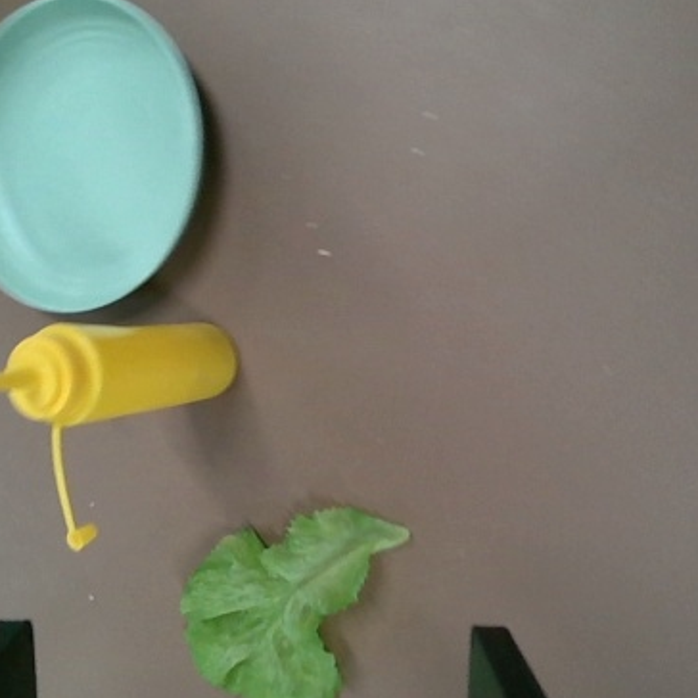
Say the robot moves its gripper 70 centimeters forward in the direction it's pointing. Would the fingertips end up short of where they'd be level with the mint green plate at pixel (75, 139)? Return a boolean. False
In camera depth, does carrying the yellow squeeze bottle to the mint green plate at pixel (75, 139) take it farther from the lens or closer to the lens? Farther.
Holding the gripper in place, would the mint green plate at pixel (75, 139) need a rightward shift to come in line with it? Return a boolean. True
